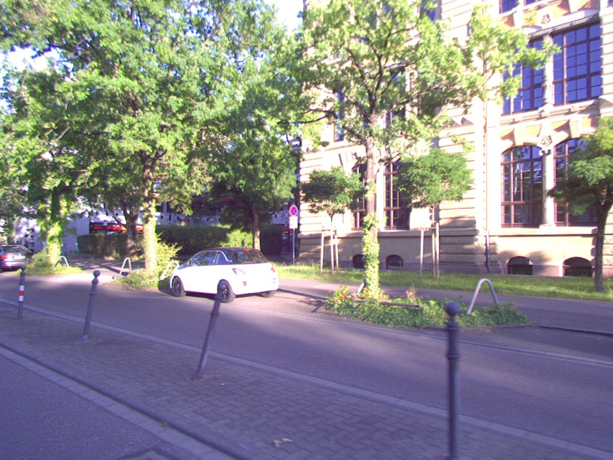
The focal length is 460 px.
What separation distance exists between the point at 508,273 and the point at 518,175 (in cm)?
443

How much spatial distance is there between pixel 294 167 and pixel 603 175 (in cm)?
1074

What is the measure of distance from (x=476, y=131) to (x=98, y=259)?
34.4 m

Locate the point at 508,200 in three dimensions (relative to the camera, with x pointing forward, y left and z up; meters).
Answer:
(20.65, -9.25, 1.30)

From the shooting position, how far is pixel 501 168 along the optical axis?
20394 millimetres

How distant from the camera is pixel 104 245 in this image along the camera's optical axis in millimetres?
42238

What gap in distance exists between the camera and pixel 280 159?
60.8 feet

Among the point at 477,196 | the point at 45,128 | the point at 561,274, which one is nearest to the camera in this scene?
the point at 45,128

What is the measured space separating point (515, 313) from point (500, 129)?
13.5 m

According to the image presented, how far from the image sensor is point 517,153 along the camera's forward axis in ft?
67.1

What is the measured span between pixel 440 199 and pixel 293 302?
6597mm

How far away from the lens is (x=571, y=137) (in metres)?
18.4

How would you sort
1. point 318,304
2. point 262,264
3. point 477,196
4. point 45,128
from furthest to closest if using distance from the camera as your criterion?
point 477,196 → point 45,128 → point 262,264 → point 318,304

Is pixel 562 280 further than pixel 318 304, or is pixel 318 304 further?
pixel 562 280

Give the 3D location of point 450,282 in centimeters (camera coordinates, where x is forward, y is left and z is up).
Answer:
(1569, -500, -174)

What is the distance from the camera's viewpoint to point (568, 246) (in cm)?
1808

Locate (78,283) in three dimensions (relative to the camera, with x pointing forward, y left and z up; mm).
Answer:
(20162, 9768, -2217)

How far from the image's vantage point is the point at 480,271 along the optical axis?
63.2ft

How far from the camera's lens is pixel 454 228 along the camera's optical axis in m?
20.4

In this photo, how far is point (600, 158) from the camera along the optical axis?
11786 millimetres

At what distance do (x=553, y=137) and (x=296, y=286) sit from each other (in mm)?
12205

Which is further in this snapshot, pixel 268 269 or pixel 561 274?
pixel 561 274

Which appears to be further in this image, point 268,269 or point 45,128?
point 45,128
